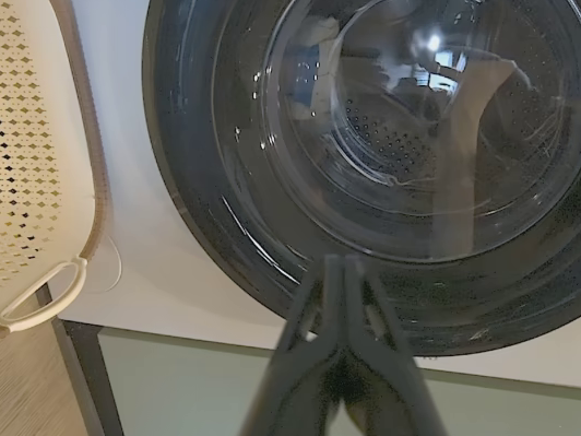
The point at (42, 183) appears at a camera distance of 56.6 centimetres.
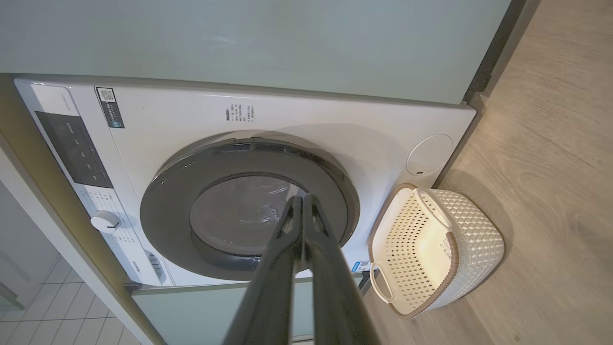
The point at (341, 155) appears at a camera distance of 46.5 centimetres.
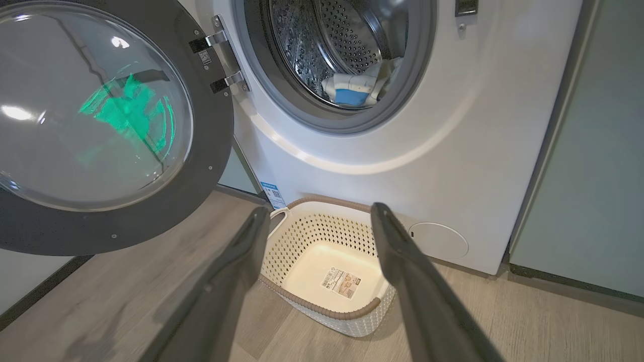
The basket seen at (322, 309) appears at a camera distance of 37.3 centimetres.
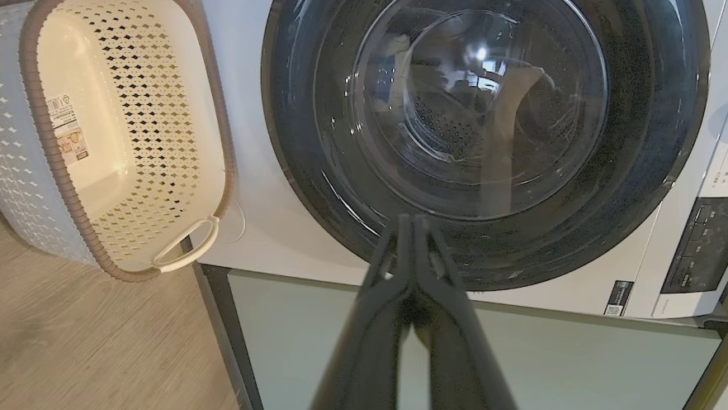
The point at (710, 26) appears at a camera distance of 33.8 centimetres.
